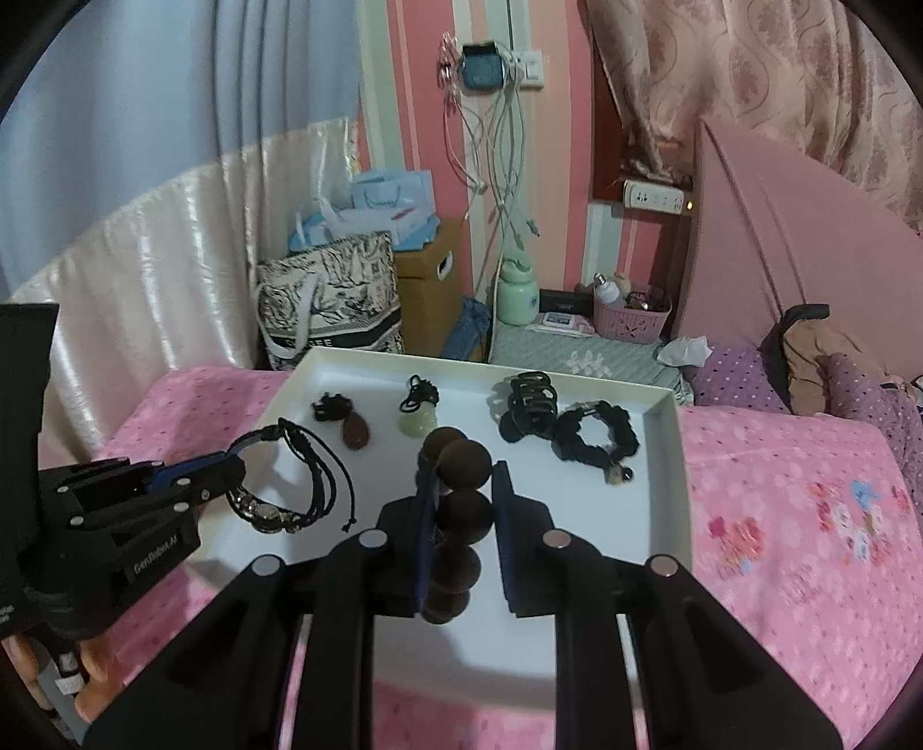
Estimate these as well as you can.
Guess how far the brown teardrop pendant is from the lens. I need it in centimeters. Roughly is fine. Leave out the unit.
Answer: 28
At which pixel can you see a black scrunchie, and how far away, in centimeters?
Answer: x=594, y=438, 27 centimetres
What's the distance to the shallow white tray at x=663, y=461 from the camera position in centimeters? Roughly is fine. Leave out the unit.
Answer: 23
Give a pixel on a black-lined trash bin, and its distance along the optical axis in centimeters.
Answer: Black-lined trash bin not found
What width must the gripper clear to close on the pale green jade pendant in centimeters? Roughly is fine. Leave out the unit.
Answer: 3
